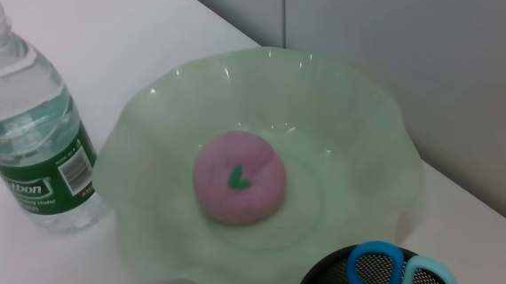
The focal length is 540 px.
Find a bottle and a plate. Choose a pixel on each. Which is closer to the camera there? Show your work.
Bottle: pixel (35, 153), depth ≈ 31.8 cm
Plate: pixel (355, 108), depth ≈ 40.9 cm
Compare the depths: 31.8 < 40.9
Closer: bottle
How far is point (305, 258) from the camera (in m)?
0.37
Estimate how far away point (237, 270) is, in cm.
36.3
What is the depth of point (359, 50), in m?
0.43
